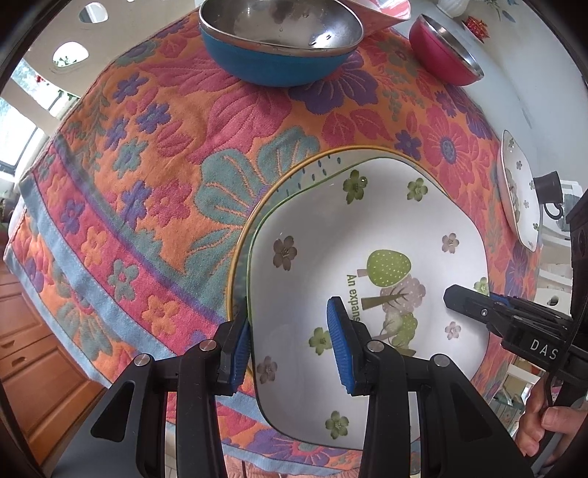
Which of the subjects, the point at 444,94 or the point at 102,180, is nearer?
the point at 102,180

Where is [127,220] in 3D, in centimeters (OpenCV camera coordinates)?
(-13.5, -2.2, 15.0)

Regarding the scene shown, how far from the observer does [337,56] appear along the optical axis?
119mm

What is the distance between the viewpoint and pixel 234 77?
0.17 metres

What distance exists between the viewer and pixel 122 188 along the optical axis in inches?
5.84

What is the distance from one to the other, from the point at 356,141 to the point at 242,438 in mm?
314

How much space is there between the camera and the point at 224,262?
167 millimetres

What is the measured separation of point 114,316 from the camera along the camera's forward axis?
0.478 ft

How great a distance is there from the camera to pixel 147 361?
6.2 cm

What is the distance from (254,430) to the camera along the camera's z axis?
168mm

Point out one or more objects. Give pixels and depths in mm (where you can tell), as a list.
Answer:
- magenta bowl (444, 51)
- square white plate (367, 228): 144 mm

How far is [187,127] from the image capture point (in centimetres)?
15.9

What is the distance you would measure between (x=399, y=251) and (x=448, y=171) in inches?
6.65

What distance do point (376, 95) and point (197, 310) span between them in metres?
0.28

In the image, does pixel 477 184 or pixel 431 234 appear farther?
pixel 477 184

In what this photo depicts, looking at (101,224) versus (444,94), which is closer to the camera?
(101,224)

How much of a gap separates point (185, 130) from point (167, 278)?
125 mm

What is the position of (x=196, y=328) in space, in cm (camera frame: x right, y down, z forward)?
(-7.5, 6.4, 16.1)
